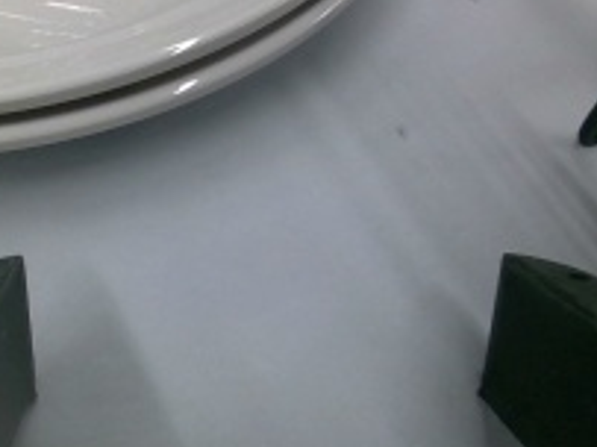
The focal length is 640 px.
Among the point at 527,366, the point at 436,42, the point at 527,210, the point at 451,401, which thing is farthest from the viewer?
the point at 436,42

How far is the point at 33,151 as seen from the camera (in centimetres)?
12.4

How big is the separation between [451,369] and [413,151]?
0.045m

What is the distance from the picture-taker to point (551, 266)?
3.54 inches

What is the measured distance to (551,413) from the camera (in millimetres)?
82

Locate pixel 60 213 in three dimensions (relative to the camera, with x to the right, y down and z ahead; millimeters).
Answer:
(-46, -2, 117)

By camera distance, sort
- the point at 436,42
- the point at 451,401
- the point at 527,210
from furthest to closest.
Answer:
the point at 436,42
the point at 527,210
the point at 451,401

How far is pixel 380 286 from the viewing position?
4.58 inches

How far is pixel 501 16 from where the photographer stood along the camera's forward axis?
0.156m

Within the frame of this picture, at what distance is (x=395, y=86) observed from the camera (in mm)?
142

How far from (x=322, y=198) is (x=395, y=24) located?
0.051 meters

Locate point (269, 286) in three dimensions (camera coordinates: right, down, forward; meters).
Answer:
(-0.006, 0.011, 0.114)

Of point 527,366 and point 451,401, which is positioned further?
point 451,401

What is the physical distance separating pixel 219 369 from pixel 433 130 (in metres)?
0.067

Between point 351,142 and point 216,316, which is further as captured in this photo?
point 351,142

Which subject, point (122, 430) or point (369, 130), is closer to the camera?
point (122, 430)

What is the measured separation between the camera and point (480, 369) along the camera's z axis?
0.110 metres

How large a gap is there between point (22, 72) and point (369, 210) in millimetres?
67

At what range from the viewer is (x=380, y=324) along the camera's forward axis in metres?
0.113

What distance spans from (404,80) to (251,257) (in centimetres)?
5.4

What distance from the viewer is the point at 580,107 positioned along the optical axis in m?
0.143

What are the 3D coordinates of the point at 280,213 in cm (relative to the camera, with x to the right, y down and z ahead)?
(-0.4, -0.2, 12.2)
